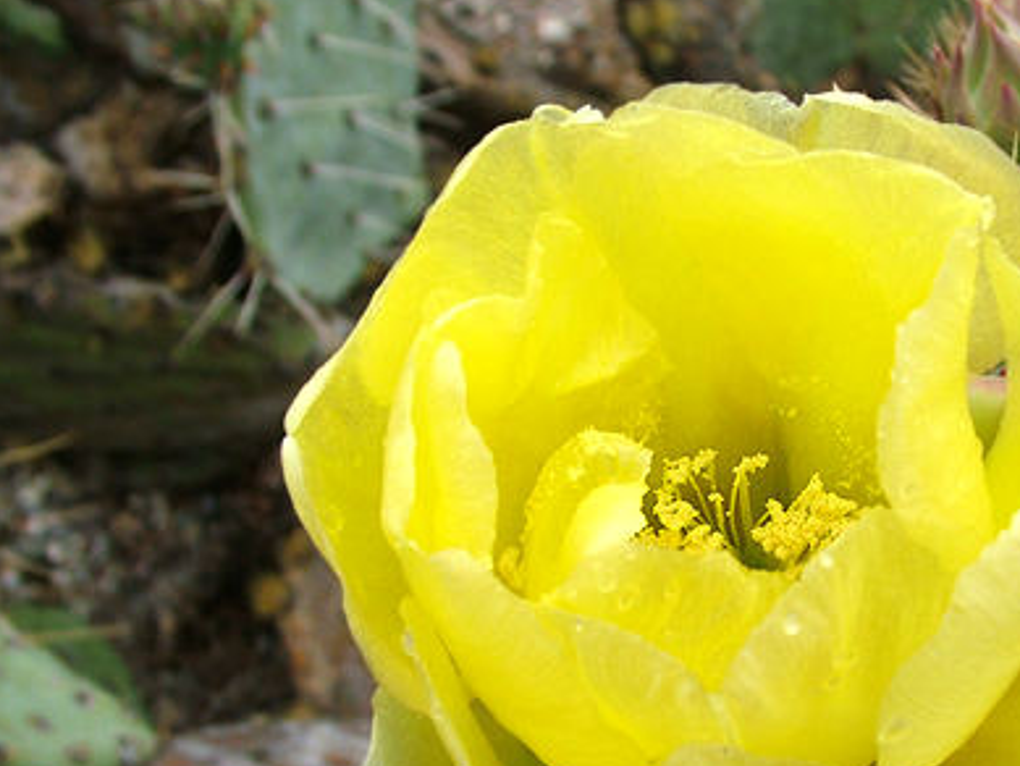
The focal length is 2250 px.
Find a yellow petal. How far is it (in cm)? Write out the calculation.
Pixel: (378, 352)
Edge pixels: (352, 630), (510, 127)
Size in the image = sqrt((510 - 352)^2 + (630 - 127)^2) = 527 px
Actual size ≈ 4.5 cm
Depth = focal length * actual size / size in the image = 2250 * 4.5 / 527 = 19.2 cm
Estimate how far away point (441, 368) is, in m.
0.183
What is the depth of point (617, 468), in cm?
20.6
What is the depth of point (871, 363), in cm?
20.3
